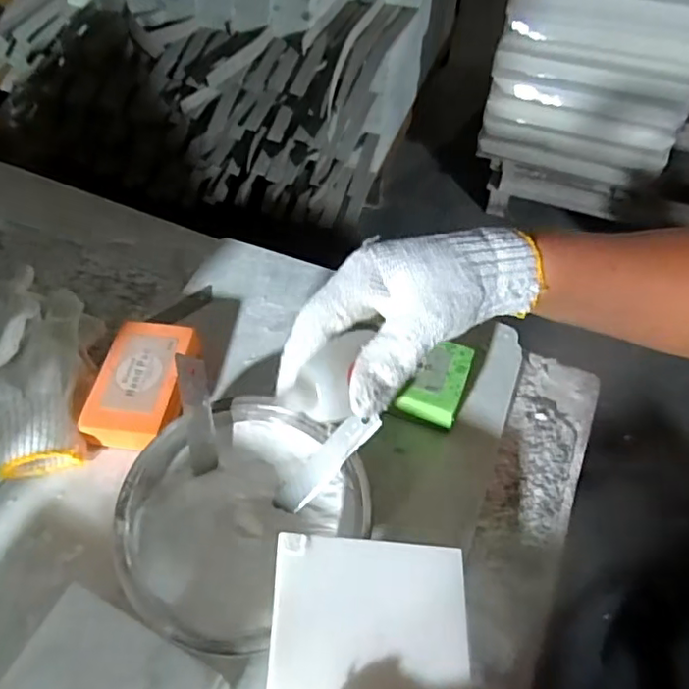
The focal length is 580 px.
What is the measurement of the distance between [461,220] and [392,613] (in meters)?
1.75

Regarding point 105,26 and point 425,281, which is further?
point 105,26

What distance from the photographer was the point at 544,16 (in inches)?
51.43

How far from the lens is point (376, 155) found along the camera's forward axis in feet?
5.16

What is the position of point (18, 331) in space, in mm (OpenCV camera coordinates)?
(-236, -10, 407)

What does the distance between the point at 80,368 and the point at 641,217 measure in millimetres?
1562

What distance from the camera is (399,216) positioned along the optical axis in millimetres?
1928

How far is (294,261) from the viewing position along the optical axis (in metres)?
0.52

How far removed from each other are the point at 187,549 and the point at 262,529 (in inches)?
1.80

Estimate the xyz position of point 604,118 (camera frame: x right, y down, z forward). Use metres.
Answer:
(0.620, -0.544, 1.399)

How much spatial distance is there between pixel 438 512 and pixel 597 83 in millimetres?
1314

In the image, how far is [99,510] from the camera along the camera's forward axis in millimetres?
388

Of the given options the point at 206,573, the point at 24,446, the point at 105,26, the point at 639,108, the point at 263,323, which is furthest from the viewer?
the point at 105,26

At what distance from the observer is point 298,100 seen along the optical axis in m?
1.38

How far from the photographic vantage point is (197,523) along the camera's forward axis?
350 mm

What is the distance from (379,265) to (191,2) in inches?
57.14

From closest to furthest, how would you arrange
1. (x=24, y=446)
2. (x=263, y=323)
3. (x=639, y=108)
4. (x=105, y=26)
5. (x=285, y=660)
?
(x=285, y=660) → (x=24, y=446) → (x=263, y=323) → (x=639, y=108) → (x=105, y=26)

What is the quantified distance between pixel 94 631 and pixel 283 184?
1339 millimetres

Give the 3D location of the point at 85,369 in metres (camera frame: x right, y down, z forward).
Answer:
(-0.196, 0.018, 0.431)

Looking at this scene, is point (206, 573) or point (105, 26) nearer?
point (206, 573)

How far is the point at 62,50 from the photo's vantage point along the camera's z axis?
150.6cm

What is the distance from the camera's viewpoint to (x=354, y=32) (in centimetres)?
143.3

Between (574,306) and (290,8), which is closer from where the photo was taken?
(574,306)
